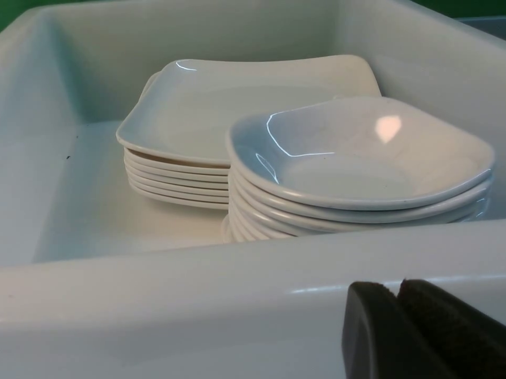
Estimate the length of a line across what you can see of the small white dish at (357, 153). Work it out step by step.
Physical size ≈ 12.8 cm
Edges: (229, 153), (494, 153)
Apparent size = 494 - 229 = 265 px
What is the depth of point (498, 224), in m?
0.160
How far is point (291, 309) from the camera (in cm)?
13.5
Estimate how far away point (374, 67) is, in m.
0.507
